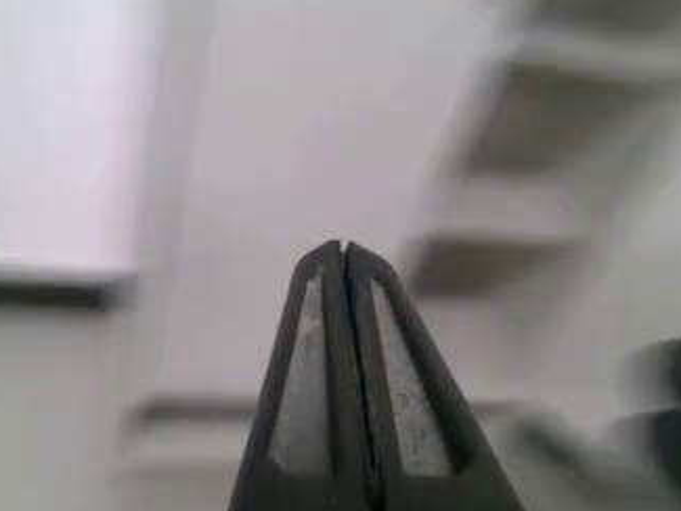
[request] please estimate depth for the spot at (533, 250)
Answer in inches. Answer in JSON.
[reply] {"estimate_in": 24.4}
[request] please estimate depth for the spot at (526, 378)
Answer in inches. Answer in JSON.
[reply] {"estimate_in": 29.5}
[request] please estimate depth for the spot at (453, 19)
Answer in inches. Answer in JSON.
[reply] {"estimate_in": 17.8}
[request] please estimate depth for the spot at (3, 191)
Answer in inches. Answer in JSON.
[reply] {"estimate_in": 26.8}
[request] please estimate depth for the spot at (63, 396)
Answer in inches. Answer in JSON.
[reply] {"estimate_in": 28.4}
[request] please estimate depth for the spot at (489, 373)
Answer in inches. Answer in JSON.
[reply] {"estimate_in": 28.7}
